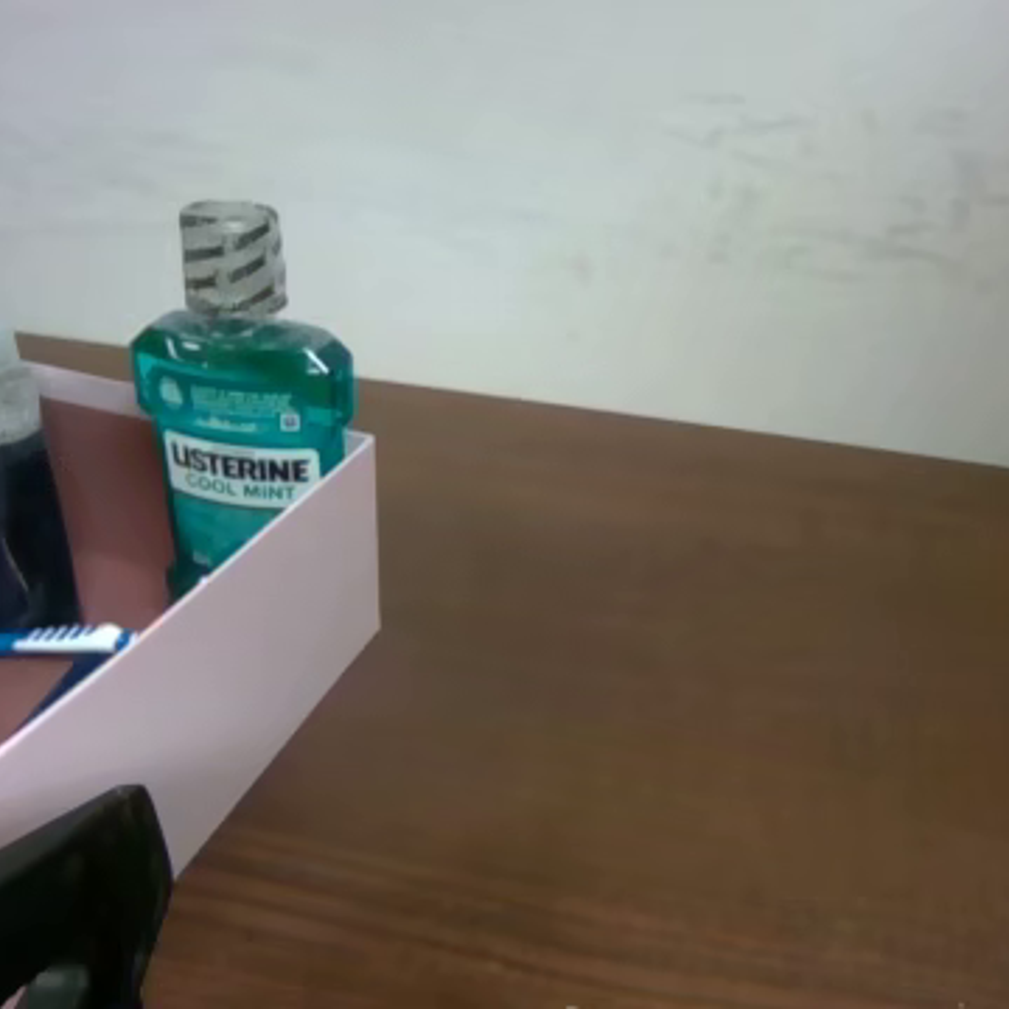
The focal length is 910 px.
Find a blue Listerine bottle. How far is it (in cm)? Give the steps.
Location: (248, 374)
Edges: (145, 406), (352, 371)
Apparent span = √((352 - 145)² + (406 - 371)²) = 210 px
Actual span ≈ 7.5 cm
Depth = focal length · actual span / apparent span = 910 · 7.5 / 210 = 32.5 cm
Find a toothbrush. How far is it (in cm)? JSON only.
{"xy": [79, 640], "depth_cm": 34.5}
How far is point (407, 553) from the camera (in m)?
0.445
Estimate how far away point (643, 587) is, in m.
0.440
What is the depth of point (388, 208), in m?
0.586
